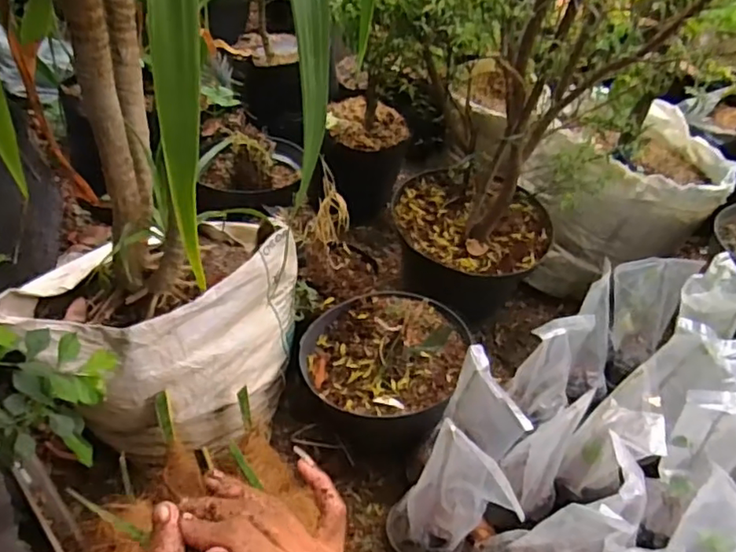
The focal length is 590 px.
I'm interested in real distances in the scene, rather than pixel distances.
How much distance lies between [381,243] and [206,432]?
600 millimetres

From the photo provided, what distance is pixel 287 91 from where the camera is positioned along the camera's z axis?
1380mm

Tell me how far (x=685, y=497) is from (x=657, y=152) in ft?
2.548

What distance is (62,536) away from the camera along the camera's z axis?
28.94 inches

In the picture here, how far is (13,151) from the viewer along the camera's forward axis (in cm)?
61.4

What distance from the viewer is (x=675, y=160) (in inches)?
48.55

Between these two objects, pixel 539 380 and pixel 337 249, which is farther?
pixel 337 249

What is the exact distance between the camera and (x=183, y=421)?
0.765 meters

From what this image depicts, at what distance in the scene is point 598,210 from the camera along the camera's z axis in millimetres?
1093

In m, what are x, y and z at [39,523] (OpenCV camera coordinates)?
(-0.406, 0.306, 0.705)

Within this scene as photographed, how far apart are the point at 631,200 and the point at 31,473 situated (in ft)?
3.342

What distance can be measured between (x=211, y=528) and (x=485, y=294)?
2.905 ft

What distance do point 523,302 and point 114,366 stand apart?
79.4 cm

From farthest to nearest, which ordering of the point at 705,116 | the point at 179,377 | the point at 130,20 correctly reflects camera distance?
the point at 705,116 > the point at 179,377 > the point at 130,20

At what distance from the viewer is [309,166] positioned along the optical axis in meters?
0.349

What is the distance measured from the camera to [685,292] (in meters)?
0.886

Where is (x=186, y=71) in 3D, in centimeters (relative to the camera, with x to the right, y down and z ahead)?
(-8.2, -9.2, 26.3)

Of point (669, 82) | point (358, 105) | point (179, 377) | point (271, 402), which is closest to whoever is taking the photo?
point (179, 377)

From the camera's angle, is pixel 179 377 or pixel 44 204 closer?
pixel 179 377

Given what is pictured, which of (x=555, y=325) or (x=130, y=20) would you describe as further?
(x=555, y=325)

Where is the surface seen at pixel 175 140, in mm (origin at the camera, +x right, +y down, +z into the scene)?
(-91, -64, 276)

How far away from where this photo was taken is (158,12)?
0.805ft

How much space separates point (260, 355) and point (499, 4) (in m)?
0.607
